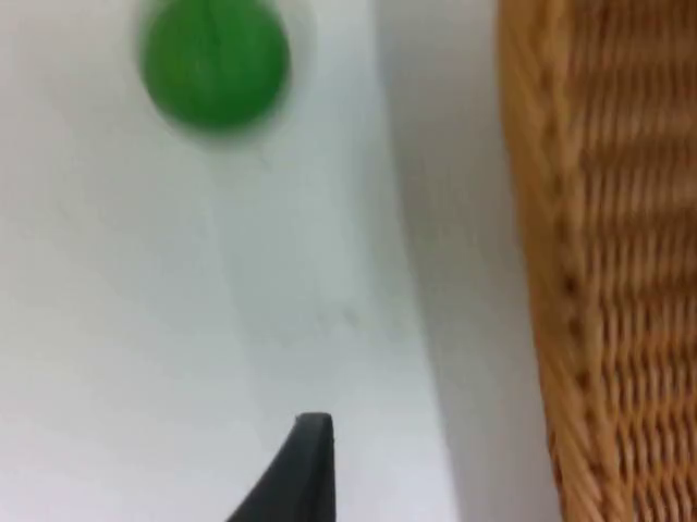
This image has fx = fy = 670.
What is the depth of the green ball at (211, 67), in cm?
20.5
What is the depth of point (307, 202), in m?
0.233
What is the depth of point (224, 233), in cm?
22.7
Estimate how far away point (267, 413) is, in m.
0.230
